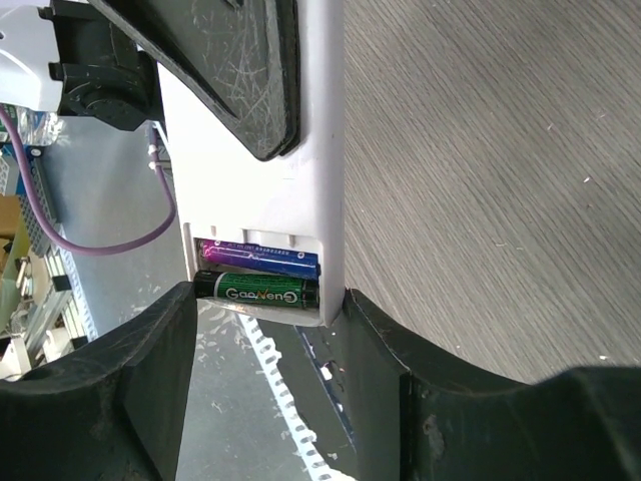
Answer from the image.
closer to the fingers: the remote at x=252, y=190 or the blue-purple battery at x=257, y=258 blue-purple battery
What distance is the green battery at x=257, y=289 from the robot's fingertips? Report lengths in m. Leave out the unit. 0.011
